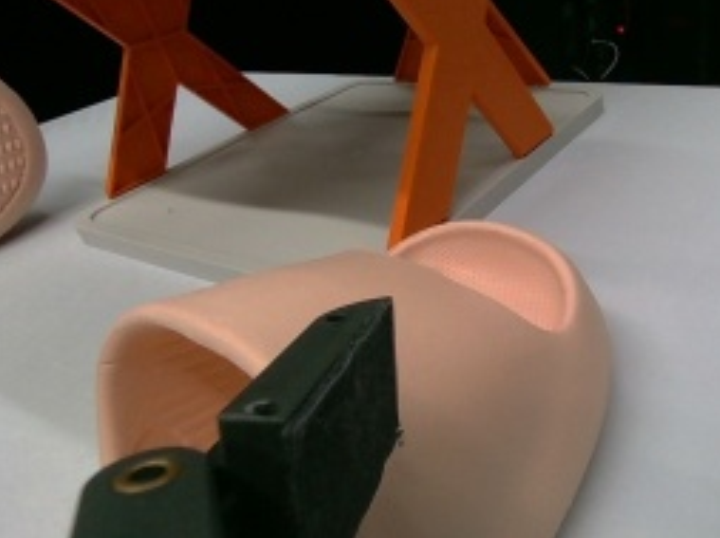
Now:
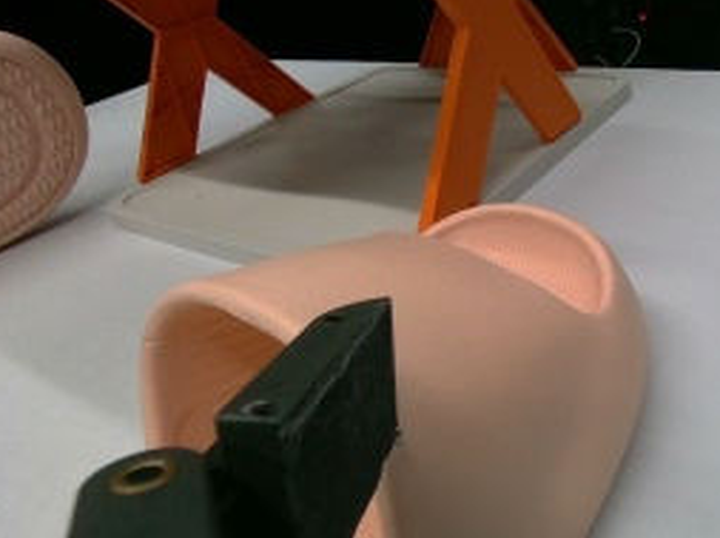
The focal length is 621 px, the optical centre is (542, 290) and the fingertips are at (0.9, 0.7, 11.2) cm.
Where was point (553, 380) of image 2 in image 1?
[514, 397]
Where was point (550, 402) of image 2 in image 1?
[511, 419]
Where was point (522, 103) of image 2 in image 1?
[492, 119]
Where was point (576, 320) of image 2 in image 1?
[539, 337]
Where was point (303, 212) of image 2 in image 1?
[273, 227]
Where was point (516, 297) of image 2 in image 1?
[481, 314]
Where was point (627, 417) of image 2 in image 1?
[591, 427]
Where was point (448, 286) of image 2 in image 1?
[415, 303]
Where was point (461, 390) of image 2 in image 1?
[435, 403]
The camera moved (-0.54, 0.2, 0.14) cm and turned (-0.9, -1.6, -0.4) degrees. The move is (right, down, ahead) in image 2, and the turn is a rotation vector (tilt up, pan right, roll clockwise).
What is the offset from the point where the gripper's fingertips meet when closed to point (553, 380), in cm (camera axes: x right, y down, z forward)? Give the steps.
In image 1: (514, 397)
Lens distortion: small
Corrected for the turn = (514, 397) rotated by (0.9, 1.6, 0.4) degrees = (531, 387)
Parallax in x = 531 - 553 = -22 px
Pixels from centre = 531 - 542 = -11 px
Depth = (focal length · move right - pixels from centre · move ahead) / parallax = (621 · (-0.54) - (-11) · 0.14) / (-22) = (-335.34 - (-1.54)) / (-22) = -333.8 / (-22) = 15.2 cm
Right of the camera = (x - centre x) · depth / focal length = (553 - 542) · 15.2 / 621 = 0.3 cm
Down from the camera = (y - centre y) · depth / focal length = (380 - 290) · 15.2 / 621 = 2.2 cm
From the fingertips = (right, down, depth) - fingertips = (0.3, 2.2, 15.2) - (0.9, 0.7, 11.2) = (-0.6, 1.5, 4.0) cm
Is that point where the fingertips would close? no
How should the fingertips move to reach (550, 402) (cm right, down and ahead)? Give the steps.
In image 1: (511, 419)
Lens distortion: small
Corrected for the turn = (511, 419) rotated by (0.9, 1.6, 0.4) degrees = (528, 409)
Parallax in x = 528 - 550 = -22 px
Pixels from centre = 528 - 542 = -14 px
Depth = (focal length · move right - pixels from centre · move ahead) / parallax = (621 · (-0.54) - (-14) · 0.14) / (-22) = (-335.34 - (-1.96)) / (-22) = -333.38 / (-22) = 15.2 cm
Right of the camera = (x - centre x) · depth / focal length = (550 - 542) · 15.2 / 621 = 0.2 cm
Down from the camera = (y - centre y) · depth / focal length = (402 - 290) · 15.2 / 621 = 2.7 cm
From the fingertips = (right, down, depth) - fingertips = (0.2, 2.7, 15.2) - (0.9, 0.7, 11.2) = (-0.7, 2.0, 4.0) cm
Is that point where the fingertips would close? no
